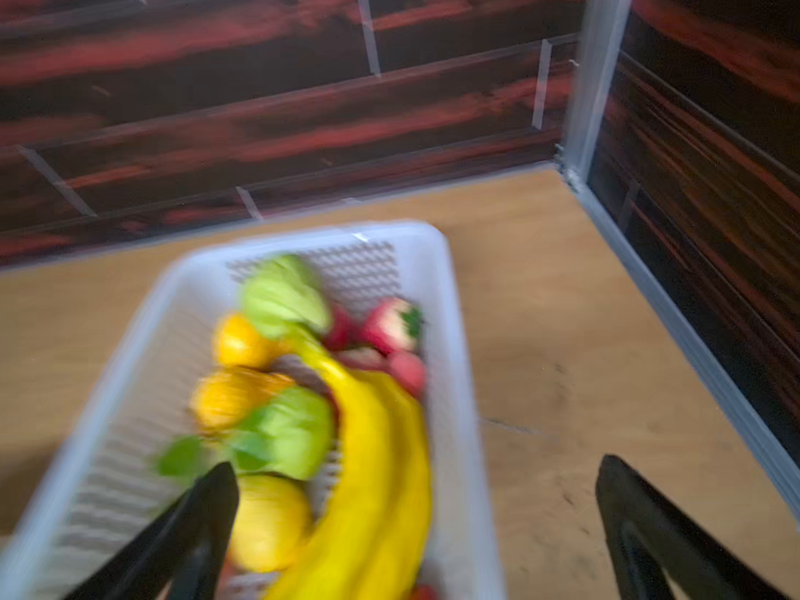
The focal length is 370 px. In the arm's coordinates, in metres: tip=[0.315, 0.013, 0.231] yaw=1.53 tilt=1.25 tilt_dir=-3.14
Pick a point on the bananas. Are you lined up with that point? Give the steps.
Bananas: at (378, 455)
Where the gripper would land if lowered straight down: (448, 584)
Offset right in the image ≈ -0.038 m
Offset up in the image ≈ 0.056 m
Image right, in the arm's axes = (cos(yaw), sin(yaw)) = (cos(1.53), sin(1.53)) = (0.041, 0.999)
Image up, in the arm's axes = (-sin(yaw), cos(yaw)) = (-0.999, 0.041)
Move = offset right * image right + offset up * image up = -0.038 * (0.041, 0.999) + 0.056 * (-0.999, 0.041) = (-0.058, -0.036) m
New position = tip + move = (0.315, 0.013) + (-0.058, -0.036) = (0.257, -0.023) m
Distance to move = sqrt((-0.058)^2 + (-0.036)^2) = 0.068 m
Lined up (within 0.02 m)? 0.068 >= 0.02, so no
